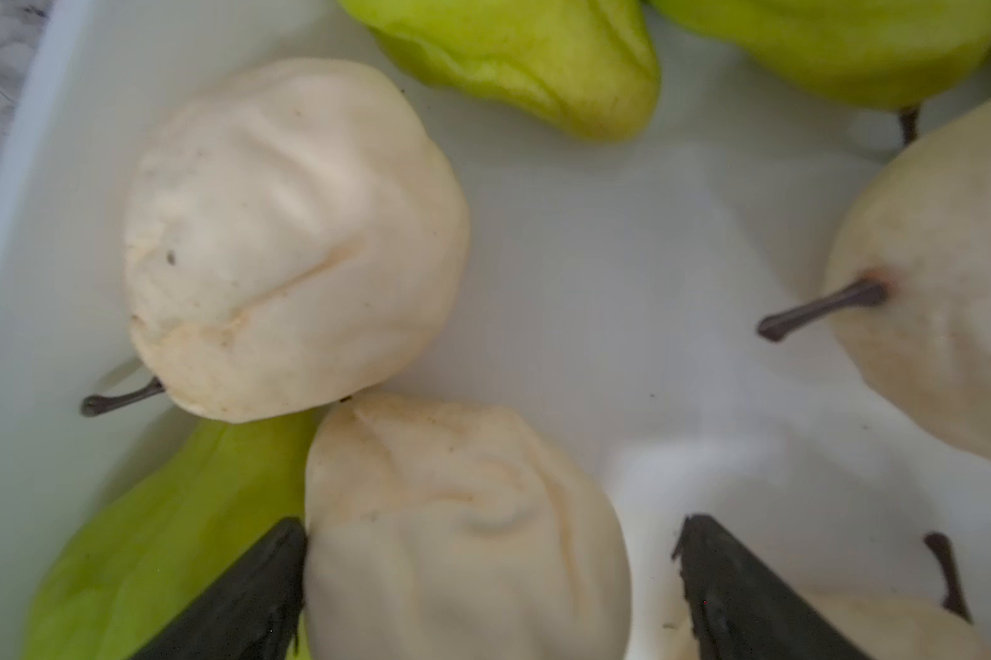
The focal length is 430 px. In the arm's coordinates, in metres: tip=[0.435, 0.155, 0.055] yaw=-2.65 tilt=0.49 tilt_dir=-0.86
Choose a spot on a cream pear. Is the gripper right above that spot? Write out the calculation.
Cream pear: at (459, 537)
Where the gripper would land: (487, 545)
Offset right in the image ~ -0.002 m
Offset up in the image ~ 0.010 m
Image right, in the arm's axes = (cos(yaw), sin(yaw)) = (cos(-2.65), sin(-2.65)) = (-0.882, -0.472)
Image up, in the arm's axes = (-sin(yaw), cos(yaw)) = (0.472, -0.882)
Move = offset right * image right + offset up * image up = -0.002 * (-0.882, -0.472) + 0.010 * (0.472, -0.882) = (0.006, -0.008) m
New position = tip + move = (0.435, 0.155) + (0.006, -0.008) = (0.441, 0.147) m
Length of the move = sqrt(0.006**2 + (-0.008)**2) = 0.010 m
Lined up (within 0.02 m)? 0.010 < 0.02, so yes
